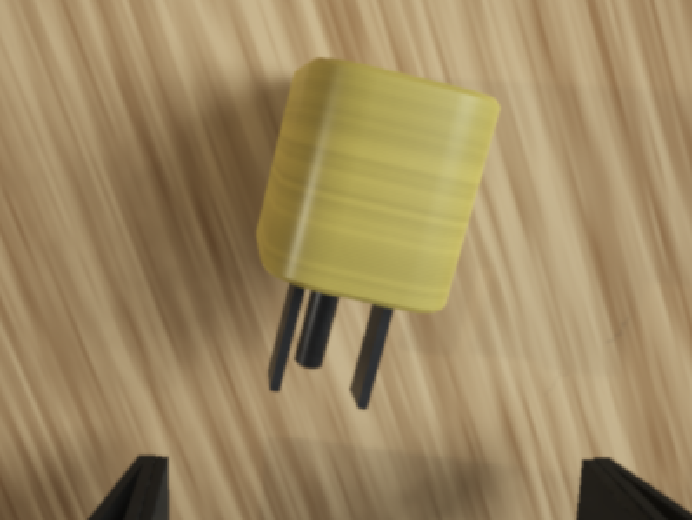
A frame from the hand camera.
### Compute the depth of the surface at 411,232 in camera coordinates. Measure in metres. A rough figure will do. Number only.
0.08

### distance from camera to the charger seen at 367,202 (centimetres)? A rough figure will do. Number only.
8

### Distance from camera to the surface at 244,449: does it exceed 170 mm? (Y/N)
N

